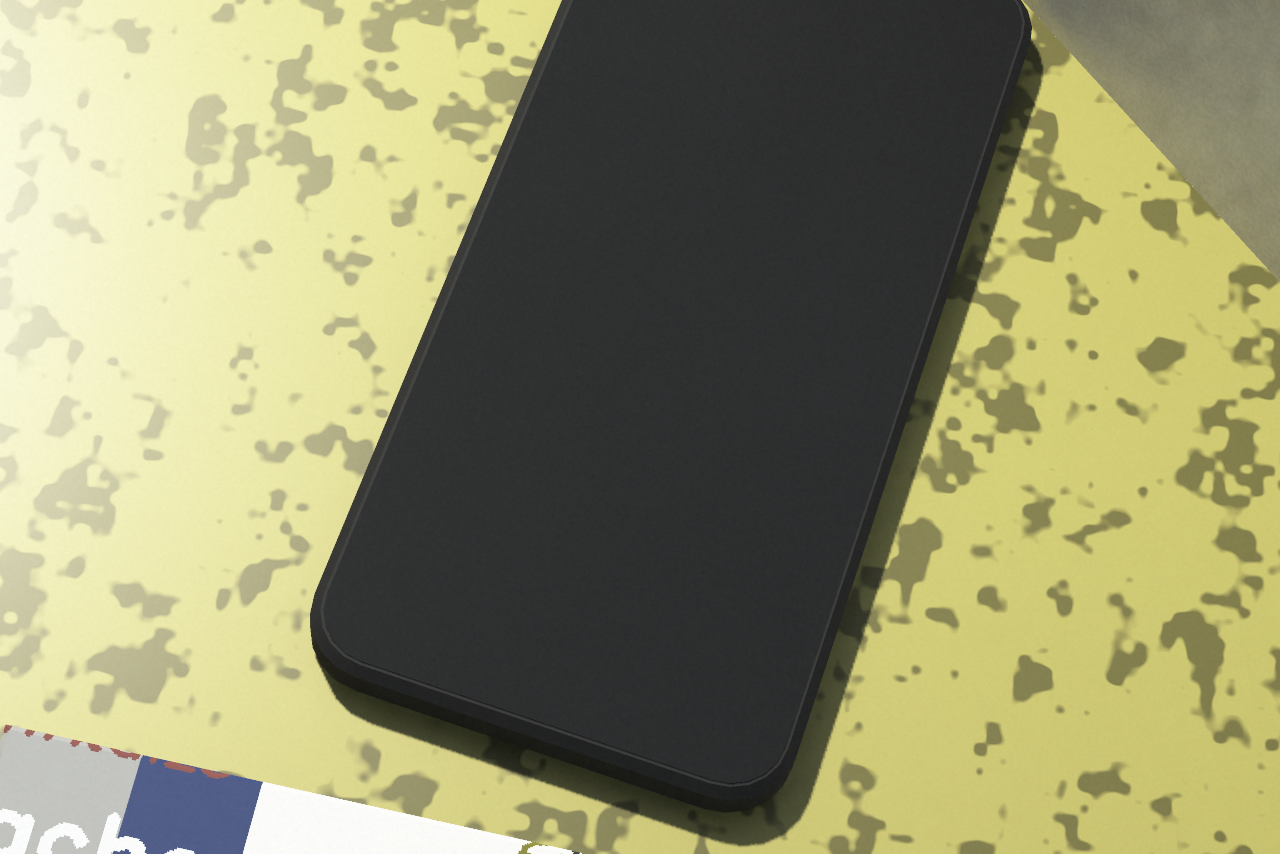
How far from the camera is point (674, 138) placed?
523 millimetres

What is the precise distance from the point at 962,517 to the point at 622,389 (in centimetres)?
5.6

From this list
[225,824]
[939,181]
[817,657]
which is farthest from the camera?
[939,181]

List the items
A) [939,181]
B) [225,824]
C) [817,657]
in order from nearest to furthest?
[225,824]
[817,657]
[939,181]

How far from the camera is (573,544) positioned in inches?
19.22

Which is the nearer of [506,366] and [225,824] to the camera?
[225,824]

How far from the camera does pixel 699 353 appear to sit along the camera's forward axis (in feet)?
1.66

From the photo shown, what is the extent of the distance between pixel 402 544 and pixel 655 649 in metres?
0.04

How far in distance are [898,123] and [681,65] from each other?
36mm

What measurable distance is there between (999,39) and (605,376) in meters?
0.09

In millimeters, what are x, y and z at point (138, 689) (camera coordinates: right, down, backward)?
(-74, 39, -480)

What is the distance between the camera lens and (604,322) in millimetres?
506

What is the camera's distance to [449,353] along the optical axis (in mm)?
501

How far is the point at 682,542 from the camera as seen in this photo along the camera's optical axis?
49.0 centimetres

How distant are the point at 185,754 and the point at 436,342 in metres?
0.07

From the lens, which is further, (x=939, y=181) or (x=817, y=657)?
(x=939, y=181)

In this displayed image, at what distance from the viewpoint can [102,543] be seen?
491mm

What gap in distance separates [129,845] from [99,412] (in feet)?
0.48

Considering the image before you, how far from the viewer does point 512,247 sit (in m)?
0.51

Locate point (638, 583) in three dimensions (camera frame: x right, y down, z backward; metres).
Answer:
(0.000, 0.023, -0.486)

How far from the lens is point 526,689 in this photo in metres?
0.48

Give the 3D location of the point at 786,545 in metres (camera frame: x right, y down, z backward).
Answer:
(0.022, 0.018, -0.491)
